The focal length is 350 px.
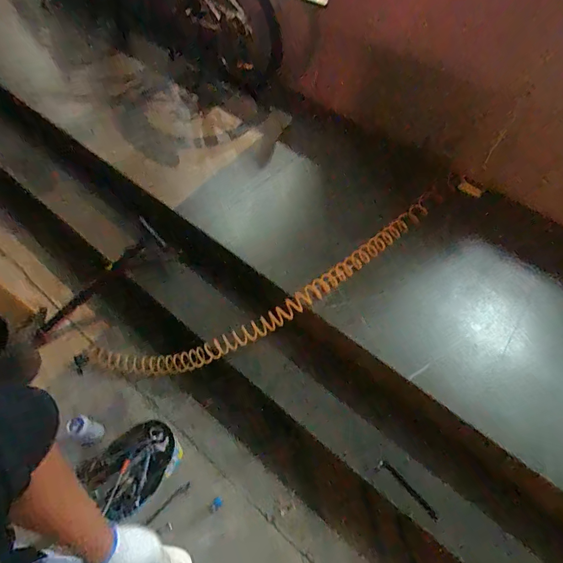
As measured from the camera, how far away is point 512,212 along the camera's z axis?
1356mm

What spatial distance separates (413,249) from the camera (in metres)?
1.424

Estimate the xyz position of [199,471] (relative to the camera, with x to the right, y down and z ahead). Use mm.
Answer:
(-293, 681, 1249)

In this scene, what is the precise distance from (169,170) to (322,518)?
1593mm

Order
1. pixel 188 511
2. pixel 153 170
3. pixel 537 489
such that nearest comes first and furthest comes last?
pixel 537 489 < pixel 188 511 < pixel 153 170

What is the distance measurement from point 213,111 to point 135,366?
127.6 cm

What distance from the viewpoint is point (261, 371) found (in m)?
1.339

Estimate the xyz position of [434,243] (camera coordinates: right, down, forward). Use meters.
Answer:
(0.622, -0.156, 1.419)

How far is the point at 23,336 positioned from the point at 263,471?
107.6 centimetres

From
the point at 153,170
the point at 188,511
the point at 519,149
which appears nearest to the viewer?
the point at 188,511

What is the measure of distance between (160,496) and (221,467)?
0.220m

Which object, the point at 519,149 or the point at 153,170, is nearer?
the point at 519,149

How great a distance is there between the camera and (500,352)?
1.254m

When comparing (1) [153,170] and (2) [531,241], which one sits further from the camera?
(1) [153,170]

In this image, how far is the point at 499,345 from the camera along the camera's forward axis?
1.263 m

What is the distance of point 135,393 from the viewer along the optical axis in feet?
4.477

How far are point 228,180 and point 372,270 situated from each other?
2.660 ft

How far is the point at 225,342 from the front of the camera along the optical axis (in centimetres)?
127.6

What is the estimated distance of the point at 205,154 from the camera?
1.682m

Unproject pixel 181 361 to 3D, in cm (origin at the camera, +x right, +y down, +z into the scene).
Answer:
(-38.9, 31.1, 135.5)

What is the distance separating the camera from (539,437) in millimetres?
1180

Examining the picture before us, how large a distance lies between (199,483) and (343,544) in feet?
1.722

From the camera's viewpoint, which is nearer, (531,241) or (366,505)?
(366,505)
